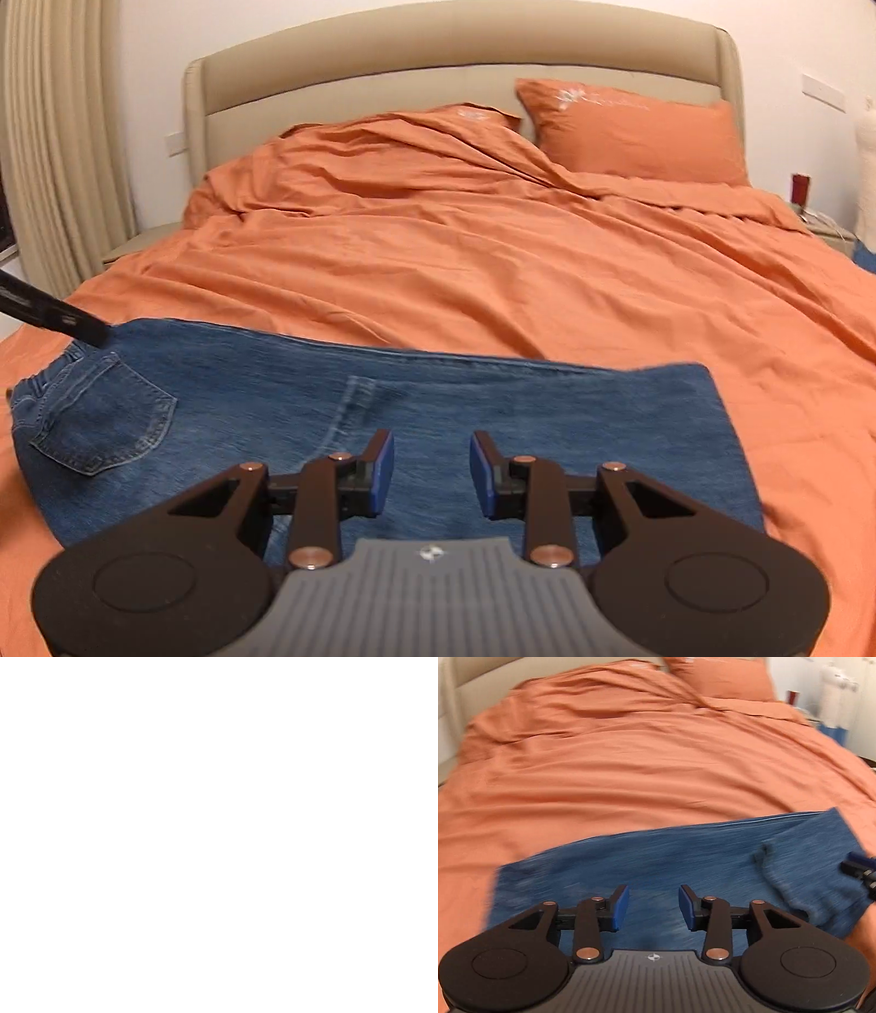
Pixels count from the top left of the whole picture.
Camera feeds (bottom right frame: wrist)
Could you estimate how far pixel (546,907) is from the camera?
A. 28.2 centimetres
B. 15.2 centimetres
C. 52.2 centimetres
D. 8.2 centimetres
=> D. 8.2 centimetres
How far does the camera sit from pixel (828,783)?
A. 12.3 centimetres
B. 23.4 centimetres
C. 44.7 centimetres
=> C. 44.7 centimetres
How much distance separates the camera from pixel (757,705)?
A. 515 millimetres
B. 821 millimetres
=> B. 821 millimetres
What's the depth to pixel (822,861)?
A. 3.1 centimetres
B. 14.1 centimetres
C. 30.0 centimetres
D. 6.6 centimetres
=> C. 30.0 centimetres
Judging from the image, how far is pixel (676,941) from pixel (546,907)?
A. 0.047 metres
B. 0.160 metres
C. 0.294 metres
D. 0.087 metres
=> B. 0.160 metres
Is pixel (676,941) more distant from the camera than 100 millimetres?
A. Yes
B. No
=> A. Yes
